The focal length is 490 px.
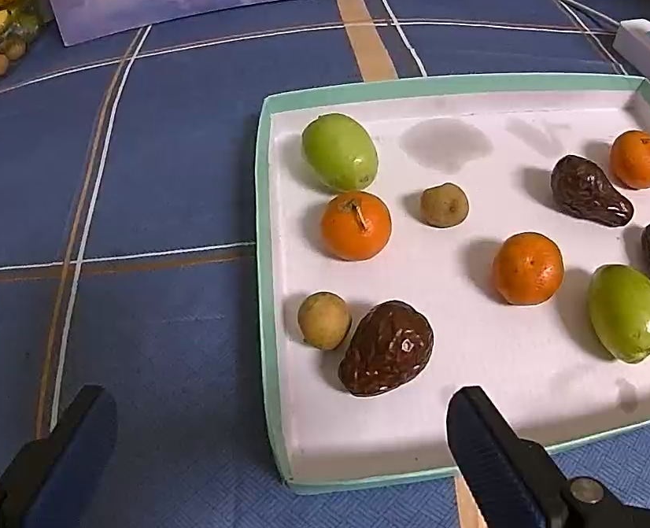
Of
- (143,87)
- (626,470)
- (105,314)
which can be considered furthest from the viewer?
(143,87)

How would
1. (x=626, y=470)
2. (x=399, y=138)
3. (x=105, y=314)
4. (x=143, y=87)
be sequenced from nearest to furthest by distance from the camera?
(x=626, y=470) → (x=105, y=314) → (x=399, y=138) → (x=143, y=87)

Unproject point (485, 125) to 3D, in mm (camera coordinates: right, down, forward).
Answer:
(110, -93, 306)

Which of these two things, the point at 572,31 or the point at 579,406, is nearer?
the point at 579,406

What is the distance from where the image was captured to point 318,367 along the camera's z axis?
0.223m

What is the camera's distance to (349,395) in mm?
215

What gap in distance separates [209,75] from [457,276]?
0.250 m

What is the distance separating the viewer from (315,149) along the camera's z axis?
0.851 feet

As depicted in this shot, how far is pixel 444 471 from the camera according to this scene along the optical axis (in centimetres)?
18.0

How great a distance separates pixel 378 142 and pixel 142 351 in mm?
189

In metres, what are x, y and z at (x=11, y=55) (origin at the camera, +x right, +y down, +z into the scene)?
(-0.343, -0.235, 0.419)

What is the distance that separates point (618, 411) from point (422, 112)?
8.67 inches

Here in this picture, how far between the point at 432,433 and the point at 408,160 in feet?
0.538

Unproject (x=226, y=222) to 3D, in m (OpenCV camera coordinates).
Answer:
(-0.057, -0.024, 0.275)

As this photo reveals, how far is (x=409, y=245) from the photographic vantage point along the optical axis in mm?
256

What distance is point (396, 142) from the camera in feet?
0.983

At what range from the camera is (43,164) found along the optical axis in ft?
1.043

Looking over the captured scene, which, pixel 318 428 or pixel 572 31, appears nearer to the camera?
pixel 318 428

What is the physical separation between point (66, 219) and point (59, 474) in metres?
0.255

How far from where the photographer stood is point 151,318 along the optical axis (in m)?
0.243

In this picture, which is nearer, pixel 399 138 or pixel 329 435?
pixel 329 435

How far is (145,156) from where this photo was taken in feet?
1.021

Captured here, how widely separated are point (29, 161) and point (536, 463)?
38.1 cm
